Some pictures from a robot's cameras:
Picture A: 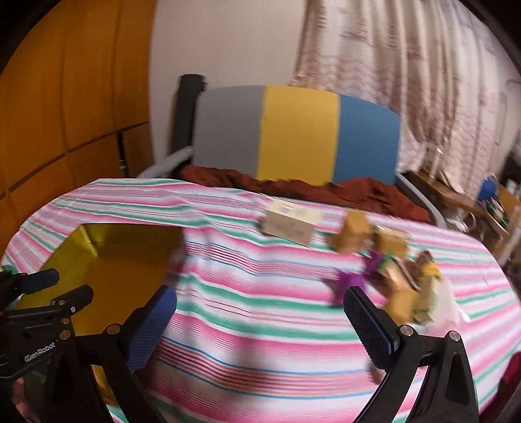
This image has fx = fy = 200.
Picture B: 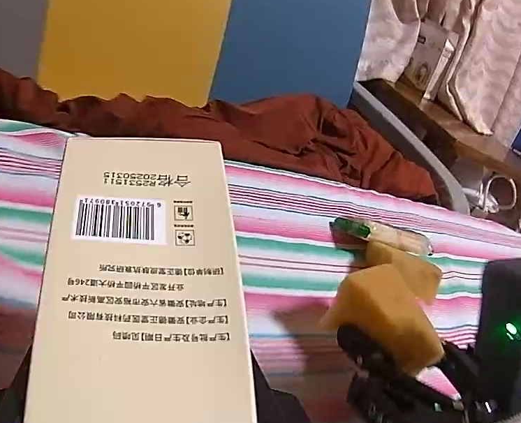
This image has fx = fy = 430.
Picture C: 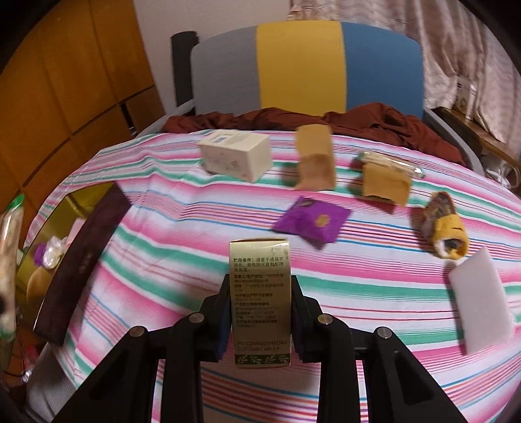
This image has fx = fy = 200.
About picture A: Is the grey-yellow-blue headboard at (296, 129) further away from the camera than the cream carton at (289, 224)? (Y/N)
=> Y.
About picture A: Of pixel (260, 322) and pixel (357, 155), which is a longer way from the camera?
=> Pixel (357, 155).
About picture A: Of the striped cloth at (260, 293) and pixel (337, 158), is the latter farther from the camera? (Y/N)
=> Y.
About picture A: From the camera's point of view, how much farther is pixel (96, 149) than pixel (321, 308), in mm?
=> 506 mm.
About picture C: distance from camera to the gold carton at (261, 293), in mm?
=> 97 mm.
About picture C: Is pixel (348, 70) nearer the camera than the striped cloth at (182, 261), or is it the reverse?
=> The striped cloth at (182, 261).
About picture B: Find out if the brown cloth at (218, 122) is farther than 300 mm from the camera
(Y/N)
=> Y.
